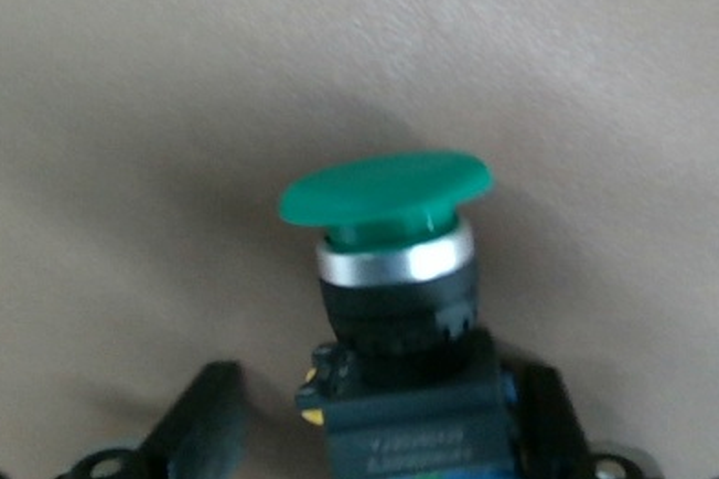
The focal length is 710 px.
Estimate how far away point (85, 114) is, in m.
0.148
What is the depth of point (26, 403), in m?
0.151
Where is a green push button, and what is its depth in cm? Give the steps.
Pixel: (396, 202)
Opposite edges: (282, 217), (489, 188)
Apparent size = √((489 - 282)² + (217 - 188)²) = 209 px
Real size ≈ 3.8 cm
Distance = focal length × real size / apparent size = 710 × 3.8 / 209 = 12.9 cm
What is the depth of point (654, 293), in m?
0.151
